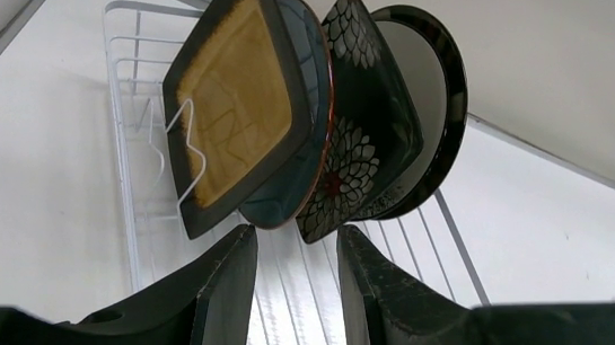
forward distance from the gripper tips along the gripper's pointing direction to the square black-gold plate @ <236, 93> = 22 cm
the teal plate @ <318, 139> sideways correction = 1 cm to the right
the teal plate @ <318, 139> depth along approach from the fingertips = 15 cm
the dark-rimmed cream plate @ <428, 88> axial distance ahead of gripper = 23 cm
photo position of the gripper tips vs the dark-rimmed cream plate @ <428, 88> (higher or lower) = lower
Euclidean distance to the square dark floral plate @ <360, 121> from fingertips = 28 cm
